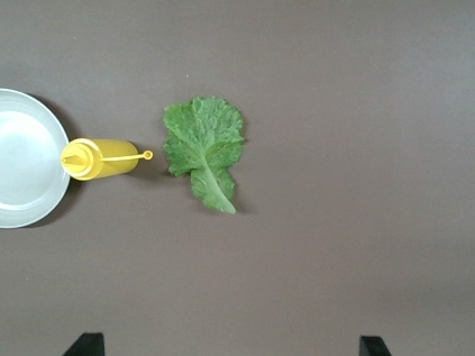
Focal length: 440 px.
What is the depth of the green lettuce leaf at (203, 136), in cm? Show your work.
True span ≈ 14.9 cm
Opposite edges: (203, 97), (203, 202)
Apparent span = 202 - 97 = 105 px
Depth = focal length × true span / apparent span = 440 × 14.9 / 105 = 62.4 cm
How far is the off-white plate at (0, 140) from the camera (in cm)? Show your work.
True span ≈ 19.7 cm
Opposite edges: (1, 89), (1, 227)
Apparent span = 227 - 89 = 138 px
Depth = focal length × true span / apparent span = 440 × 19.7 / 138 = 62.8 cm
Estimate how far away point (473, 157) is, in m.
0.622
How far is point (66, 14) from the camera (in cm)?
61.2
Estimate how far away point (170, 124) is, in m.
0.606
